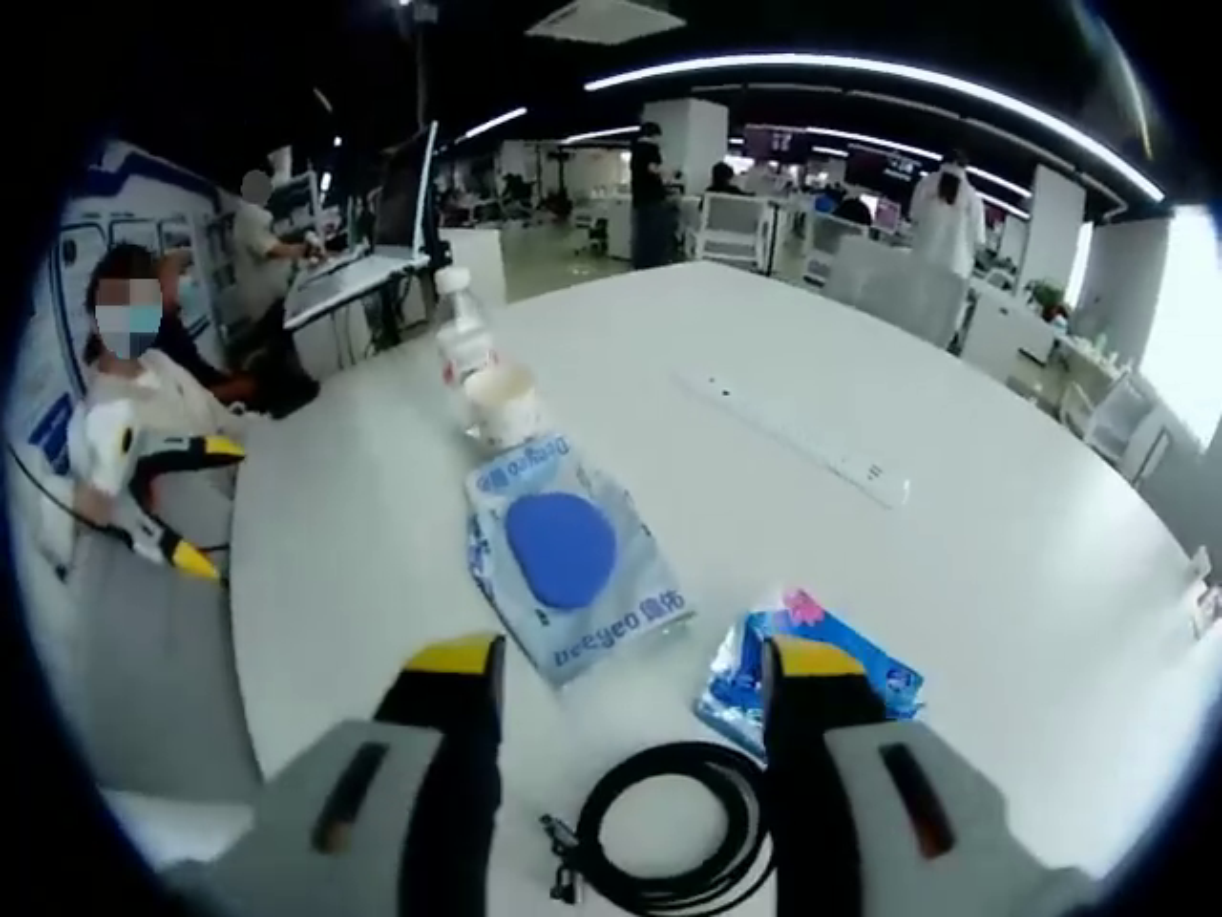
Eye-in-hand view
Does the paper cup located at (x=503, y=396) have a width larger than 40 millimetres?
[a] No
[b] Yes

[b] Yes

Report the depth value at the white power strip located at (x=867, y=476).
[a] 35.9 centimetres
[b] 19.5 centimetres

[a] 35.9 centimetres

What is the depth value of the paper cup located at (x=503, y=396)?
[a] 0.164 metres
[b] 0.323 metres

[b] 0.323 metres

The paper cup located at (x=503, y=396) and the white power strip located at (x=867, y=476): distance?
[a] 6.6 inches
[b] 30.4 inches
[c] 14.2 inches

[c] 14.2 inches

